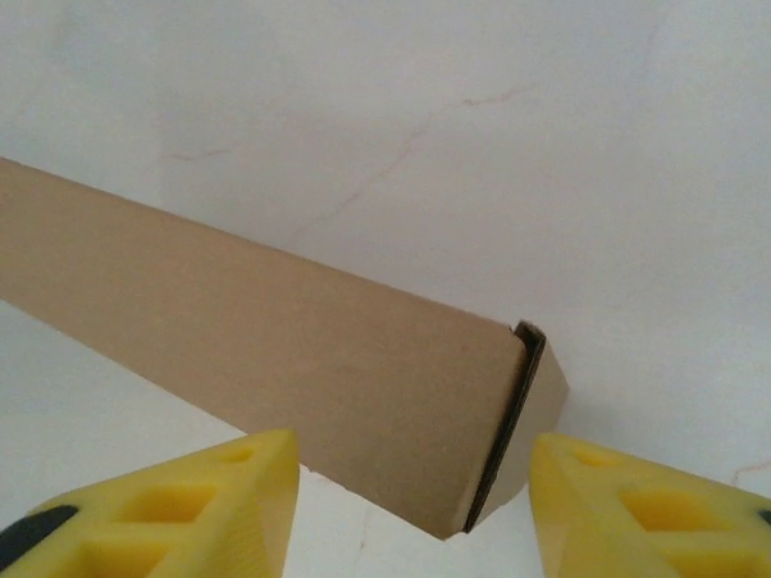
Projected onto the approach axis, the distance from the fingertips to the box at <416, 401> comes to 0.02 m.
